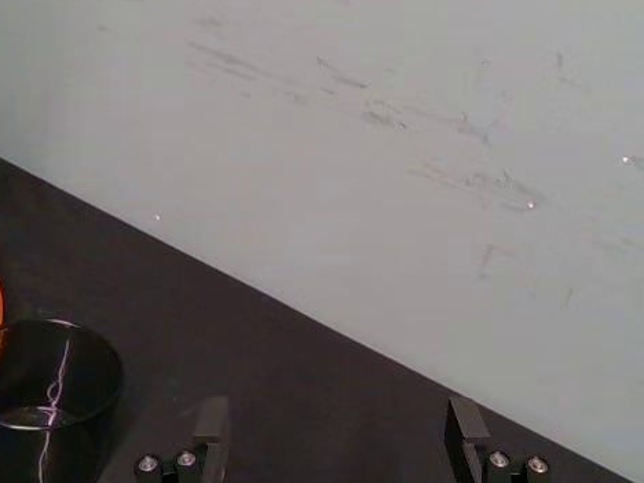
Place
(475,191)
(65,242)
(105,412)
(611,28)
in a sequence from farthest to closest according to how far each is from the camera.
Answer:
(65,242) > (475,191) > (611,28) > (105,412)

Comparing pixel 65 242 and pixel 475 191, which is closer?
pixel 475 191

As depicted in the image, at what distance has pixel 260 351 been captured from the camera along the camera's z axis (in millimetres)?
378

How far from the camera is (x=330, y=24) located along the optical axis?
36.6 cm

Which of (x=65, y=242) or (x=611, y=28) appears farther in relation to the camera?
(x=65, y=242)

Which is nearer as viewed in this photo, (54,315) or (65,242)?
(54,315)

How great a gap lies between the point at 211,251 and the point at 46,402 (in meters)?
0.203

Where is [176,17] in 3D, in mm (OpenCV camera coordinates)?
(-107, -165, 399)

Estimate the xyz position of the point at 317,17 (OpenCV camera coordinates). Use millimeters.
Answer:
(-3, -151, 368)

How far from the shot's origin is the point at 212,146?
423 mm

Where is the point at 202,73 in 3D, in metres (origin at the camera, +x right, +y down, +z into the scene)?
(-0.089, -0.125, 0.406)

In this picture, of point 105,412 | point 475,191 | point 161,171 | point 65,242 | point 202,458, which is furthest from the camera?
point 161,171

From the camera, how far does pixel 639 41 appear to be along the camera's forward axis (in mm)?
316

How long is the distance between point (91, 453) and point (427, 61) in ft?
0.970

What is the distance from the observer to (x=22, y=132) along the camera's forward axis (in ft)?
1.565

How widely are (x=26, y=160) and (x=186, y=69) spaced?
189 mm

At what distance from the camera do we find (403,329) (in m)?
0.423

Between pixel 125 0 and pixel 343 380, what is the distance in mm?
324

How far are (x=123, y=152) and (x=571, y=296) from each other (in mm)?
365

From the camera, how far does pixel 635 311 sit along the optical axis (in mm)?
366

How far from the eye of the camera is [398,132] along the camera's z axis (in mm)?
376

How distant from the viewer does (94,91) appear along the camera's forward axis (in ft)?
1.445

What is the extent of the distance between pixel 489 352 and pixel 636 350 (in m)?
0.099
